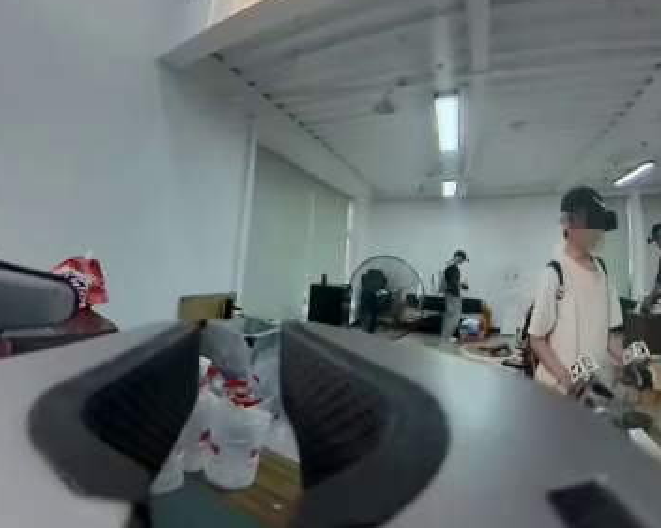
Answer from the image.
**Out of the spot at pixel [46, 395] and the spot at pixel [430, 119], which is closer in?**
The spot at pixel [46, 395]

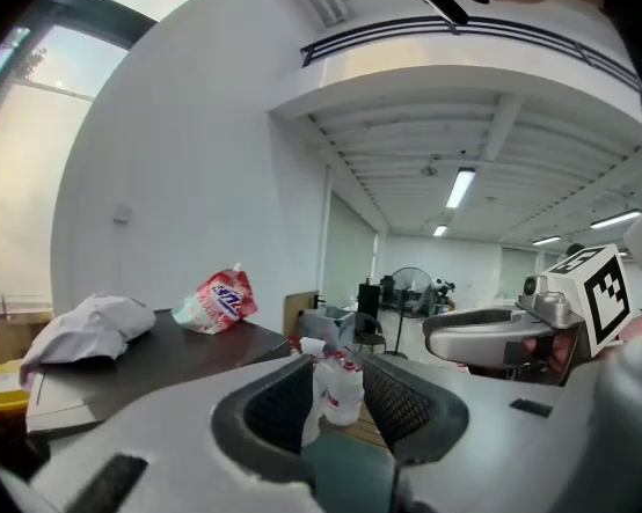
**Out of the spot at pixel [405, 209] and the spot at pixel [301, 321], which is closer in?**
The spot at pixel [301, 321]

